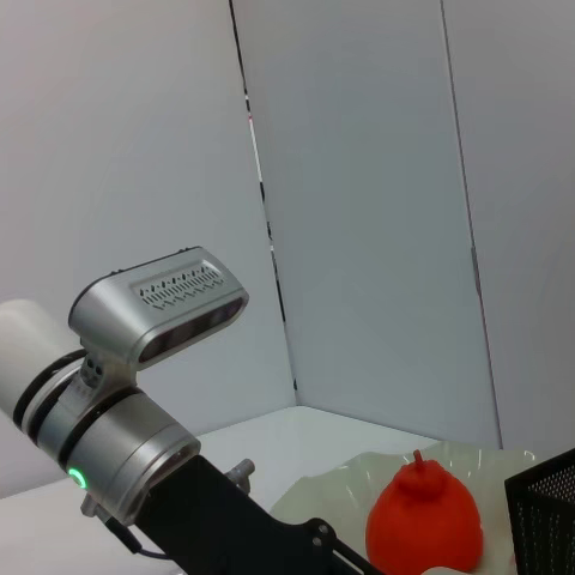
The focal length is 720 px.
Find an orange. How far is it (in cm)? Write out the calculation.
Position in the image: (425, 521)
Edge pixels: (370, 512), (478, 512)
Size in pixels = 478 - 370 = 108 px
Physical size ≈ 7.9 cm
Distance = focal length * physical size / size in pixels = 720 * 7.9 / 108 = 52.7 cm
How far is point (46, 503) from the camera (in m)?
0.80
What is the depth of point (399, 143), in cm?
75.3
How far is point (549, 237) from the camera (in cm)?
62.1
